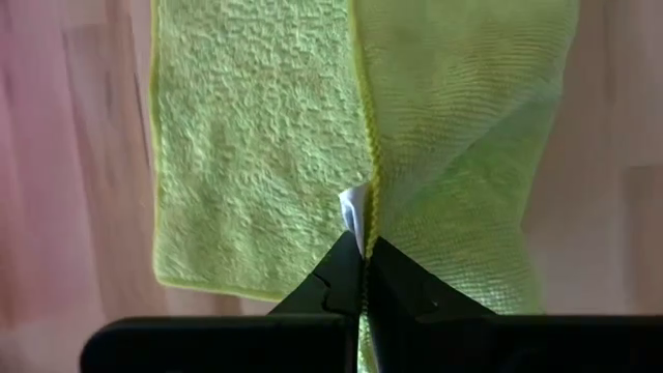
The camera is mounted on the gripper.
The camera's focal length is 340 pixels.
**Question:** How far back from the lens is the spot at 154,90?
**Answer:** 16.4 cm

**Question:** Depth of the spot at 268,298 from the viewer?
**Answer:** 16.2 cm

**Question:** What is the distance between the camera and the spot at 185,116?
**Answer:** 16.3 cm

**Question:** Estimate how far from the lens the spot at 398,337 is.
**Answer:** 6.7 cm

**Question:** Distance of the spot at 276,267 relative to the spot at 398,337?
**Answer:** 10.2 cm

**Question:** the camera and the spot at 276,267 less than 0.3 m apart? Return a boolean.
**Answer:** true

